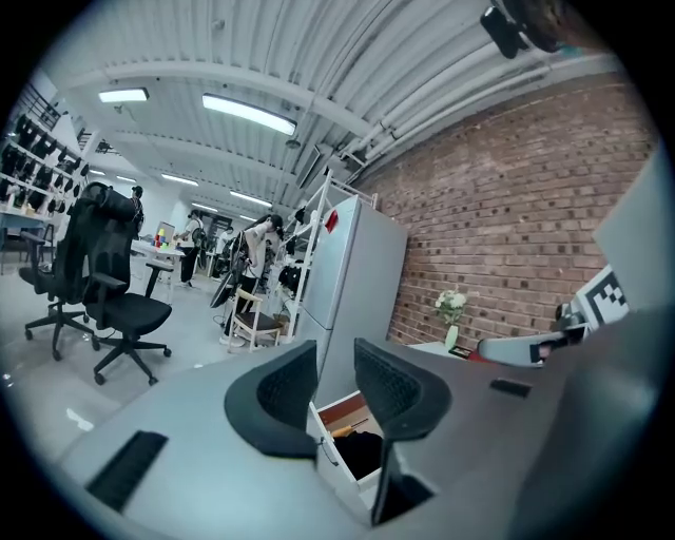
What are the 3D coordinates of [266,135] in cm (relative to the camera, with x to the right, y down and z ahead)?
(-113.8, -212.1, 201.9)

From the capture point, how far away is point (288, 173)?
3.04 metres

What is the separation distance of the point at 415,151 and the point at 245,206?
4006 millimetres

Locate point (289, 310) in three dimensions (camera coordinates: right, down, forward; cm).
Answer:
(-44.3, 41.6, 143.1)

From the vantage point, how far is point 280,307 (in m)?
1.78

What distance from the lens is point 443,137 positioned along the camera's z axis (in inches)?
42.07

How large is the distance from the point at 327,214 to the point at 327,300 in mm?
733

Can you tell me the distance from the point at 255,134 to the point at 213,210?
2.41 m

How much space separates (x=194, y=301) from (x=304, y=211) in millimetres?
2346

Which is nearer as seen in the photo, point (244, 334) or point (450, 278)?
point (450, 278)

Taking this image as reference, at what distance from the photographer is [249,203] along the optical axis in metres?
3.72

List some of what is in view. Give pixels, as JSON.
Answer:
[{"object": "drawer", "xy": [336, 458]}, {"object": "screwdriver", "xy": [346, 428]}]

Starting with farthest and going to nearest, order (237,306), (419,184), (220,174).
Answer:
(220,174) > (237,306) > (419,184)

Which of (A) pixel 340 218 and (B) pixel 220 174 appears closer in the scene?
(A) pixel 340 218

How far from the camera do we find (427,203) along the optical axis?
3.811 ft

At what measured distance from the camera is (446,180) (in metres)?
1.02

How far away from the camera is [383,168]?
1.84 meters

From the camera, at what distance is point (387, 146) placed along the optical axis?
144.7cm
